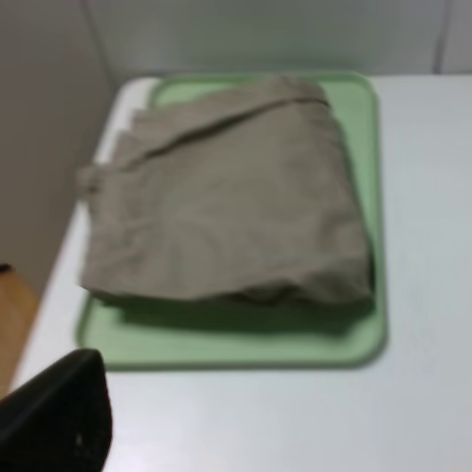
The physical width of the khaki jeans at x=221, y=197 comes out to 258 mm.
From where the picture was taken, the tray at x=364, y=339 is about 502 mm away.
